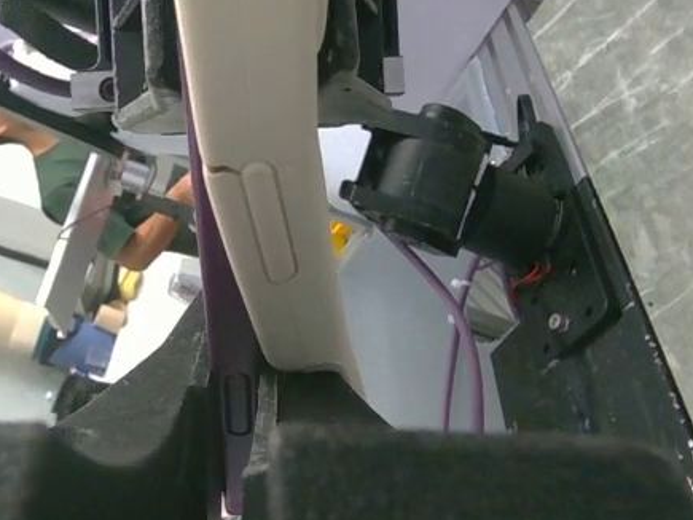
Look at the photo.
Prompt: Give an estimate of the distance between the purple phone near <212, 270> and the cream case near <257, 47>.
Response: The distance is about 3.3 centimeters.

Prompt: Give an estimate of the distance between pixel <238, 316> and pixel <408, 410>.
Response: The distance is about 53.9 centimeters.

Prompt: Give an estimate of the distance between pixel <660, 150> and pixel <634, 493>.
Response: The distance is about 44.8 centimeters.

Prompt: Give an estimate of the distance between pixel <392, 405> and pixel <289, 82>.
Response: The distance is about 59.4 centimeters.

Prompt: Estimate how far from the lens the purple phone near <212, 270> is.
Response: Its depth is about 9.1 centimeters.

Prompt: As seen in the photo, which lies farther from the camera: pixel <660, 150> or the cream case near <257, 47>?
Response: Pixel <660, 150>.

